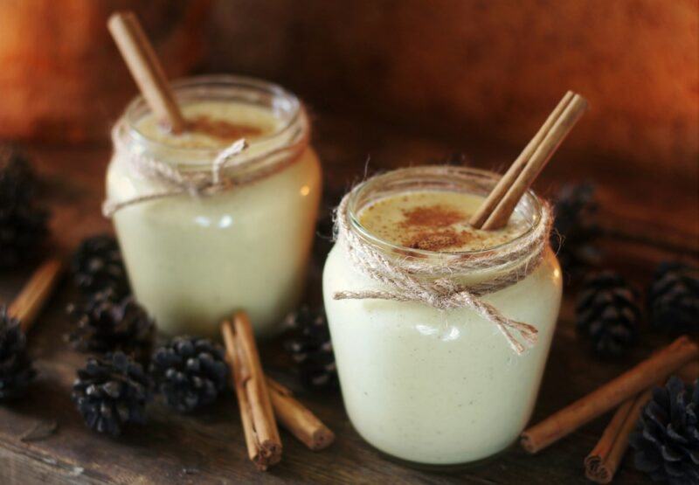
Query: How long is the jar rim at column 452, row 183 please? Use meters. A rough figure will do.
Result: 0.07 metres
Query: Next: overall length of the pine cone at column 576, row 227. Use meters. A rough figure will do.
Result: 0.04 metres
Query: How far off is the jar rim at column 452, row 183 from whoever took this picture? Use meters. A rough figure will do.
Result: 0.46 metres
Query: Can I get the width of the jar filled with creamy drink at column 439, row 315? Use meters. A rough figure will do.
Result: 0.08 metres
Query: Say which is nearer to the lens: the jar filled with creamy drink at column 439, row 315 or the pine cone at column 576, row 227.
Result: the jar filled with creamy drink
